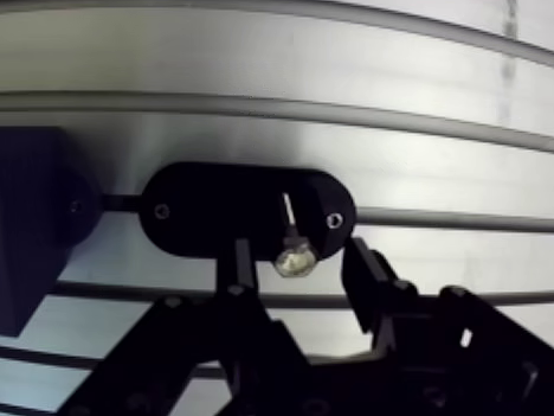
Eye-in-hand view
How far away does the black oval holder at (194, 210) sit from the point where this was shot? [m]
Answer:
Approximately 0.208 metres.
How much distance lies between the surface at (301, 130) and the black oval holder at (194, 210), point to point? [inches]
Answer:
Approximately 2.5 inches.
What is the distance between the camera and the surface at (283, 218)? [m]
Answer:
Approximately 0.197 metres.
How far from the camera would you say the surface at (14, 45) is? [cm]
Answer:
Approximately 18.3 centimetres.
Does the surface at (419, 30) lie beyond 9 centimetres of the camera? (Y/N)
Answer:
Y.
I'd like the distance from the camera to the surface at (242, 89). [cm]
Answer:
Approximately 20.5 centimetres.
